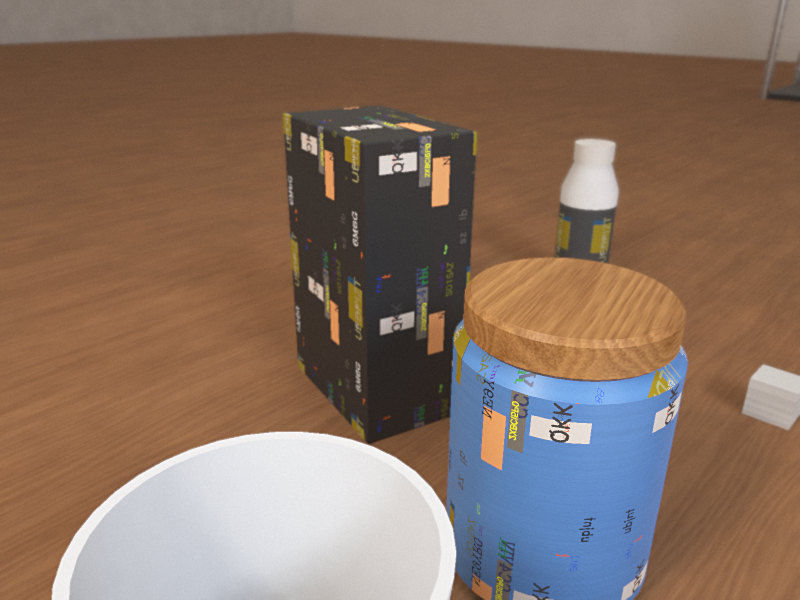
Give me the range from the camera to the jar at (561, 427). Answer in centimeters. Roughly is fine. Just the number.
22

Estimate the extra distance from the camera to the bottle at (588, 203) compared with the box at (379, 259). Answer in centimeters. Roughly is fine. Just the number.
20

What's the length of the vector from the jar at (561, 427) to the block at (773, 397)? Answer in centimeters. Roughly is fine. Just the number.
22

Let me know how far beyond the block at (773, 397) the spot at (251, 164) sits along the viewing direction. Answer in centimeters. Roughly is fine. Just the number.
58

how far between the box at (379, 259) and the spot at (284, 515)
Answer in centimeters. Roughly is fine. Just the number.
16

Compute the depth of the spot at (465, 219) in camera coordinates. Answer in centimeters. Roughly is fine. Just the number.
34

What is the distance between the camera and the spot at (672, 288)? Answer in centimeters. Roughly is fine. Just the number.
56

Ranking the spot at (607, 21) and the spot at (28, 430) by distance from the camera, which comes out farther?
spot at (607, 21)

